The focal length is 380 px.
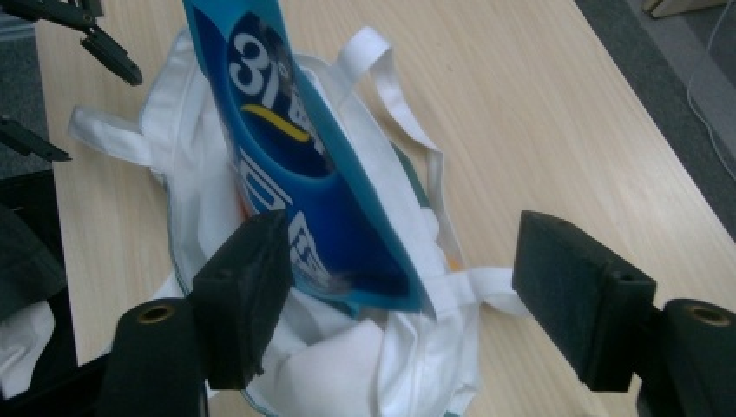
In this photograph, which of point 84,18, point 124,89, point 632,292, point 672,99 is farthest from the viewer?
point 672,99

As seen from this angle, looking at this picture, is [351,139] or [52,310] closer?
[351,139]

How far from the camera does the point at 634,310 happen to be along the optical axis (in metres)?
0.07

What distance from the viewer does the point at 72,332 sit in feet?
1.01

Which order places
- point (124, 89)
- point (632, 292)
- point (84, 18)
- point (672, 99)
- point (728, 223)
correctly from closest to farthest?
point (632, 292) → point (84, 18) → point (124, 89) → point (728, 223) → point (672, 99)

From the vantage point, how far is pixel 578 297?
0.07 meters

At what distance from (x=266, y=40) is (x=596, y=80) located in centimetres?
42.7

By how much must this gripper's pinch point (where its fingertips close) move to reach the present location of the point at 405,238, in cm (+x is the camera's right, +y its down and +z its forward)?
(1.7, 1.1, 14.1)

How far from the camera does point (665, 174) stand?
400mm

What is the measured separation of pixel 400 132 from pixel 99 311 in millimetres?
297

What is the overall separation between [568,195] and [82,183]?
1.473ft

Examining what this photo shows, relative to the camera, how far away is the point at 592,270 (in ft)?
0.23

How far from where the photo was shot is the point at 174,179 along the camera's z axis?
0.965ft

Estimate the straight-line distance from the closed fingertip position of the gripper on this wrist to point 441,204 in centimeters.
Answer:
23.7

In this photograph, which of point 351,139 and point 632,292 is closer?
point 632,292

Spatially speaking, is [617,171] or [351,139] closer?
[351,139]

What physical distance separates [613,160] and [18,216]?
0.58 meters

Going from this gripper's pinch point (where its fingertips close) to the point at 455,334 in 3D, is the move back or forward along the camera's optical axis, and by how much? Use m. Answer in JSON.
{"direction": "forward", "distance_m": 0.134}

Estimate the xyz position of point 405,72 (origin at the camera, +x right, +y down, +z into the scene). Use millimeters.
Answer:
(41, -146, 399)

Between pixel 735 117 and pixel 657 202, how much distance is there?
4.392ft

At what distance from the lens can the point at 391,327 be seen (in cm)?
25.8

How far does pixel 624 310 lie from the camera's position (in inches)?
2.62

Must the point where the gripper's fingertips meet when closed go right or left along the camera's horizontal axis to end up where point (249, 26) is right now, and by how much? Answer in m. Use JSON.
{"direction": "left", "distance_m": 0.052}

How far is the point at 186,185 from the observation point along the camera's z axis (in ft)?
0.99

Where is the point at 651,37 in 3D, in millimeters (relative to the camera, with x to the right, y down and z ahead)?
(1033, -625, 1353)

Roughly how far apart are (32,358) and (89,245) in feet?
0.32

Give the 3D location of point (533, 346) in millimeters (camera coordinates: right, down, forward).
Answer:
(144, 117, 323)
